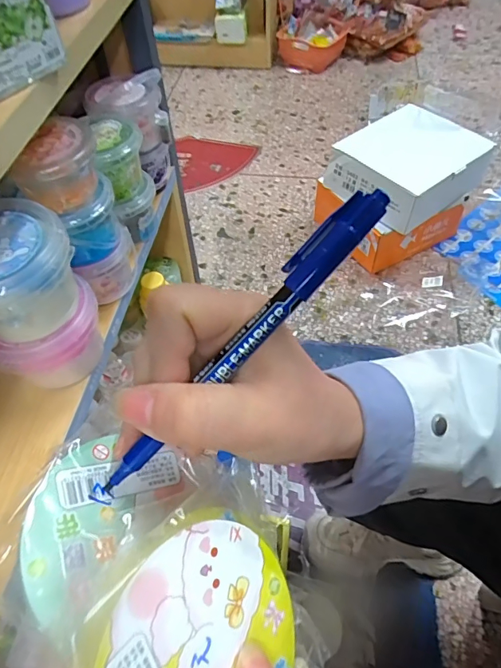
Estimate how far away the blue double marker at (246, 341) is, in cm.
16.8
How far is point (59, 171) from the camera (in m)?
0.401
